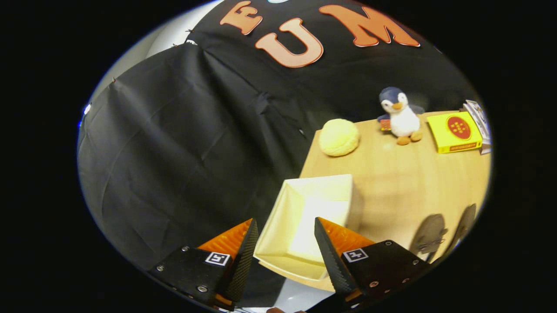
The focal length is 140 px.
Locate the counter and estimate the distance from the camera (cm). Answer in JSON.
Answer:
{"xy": [404, 182], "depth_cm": 31.1}

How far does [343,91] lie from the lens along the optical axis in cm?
61.3

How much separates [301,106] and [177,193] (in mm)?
915

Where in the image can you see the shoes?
(429, 237)

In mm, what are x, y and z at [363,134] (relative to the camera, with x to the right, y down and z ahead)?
(348, -137, 545)

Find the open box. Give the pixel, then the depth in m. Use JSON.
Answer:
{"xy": [311, 217], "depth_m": 0.443}

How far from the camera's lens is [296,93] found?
0.782 m

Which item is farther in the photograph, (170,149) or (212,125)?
(212,125)

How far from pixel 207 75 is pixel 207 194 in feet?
2.635

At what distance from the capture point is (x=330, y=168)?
551mm

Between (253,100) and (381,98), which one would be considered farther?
(253,100)

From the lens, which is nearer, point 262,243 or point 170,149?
point 262,243

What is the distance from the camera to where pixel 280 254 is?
36.0 centimetres

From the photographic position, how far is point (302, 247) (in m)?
0.382

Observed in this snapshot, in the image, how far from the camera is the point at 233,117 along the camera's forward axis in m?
0.768

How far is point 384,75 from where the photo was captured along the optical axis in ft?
1.279

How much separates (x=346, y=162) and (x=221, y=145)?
60.2cm

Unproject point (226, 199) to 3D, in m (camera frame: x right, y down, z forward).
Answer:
(-0.283, 0.213, 0.653)

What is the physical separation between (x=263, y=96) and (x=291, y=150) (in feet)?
1.605

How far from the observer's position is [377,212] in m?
0.320
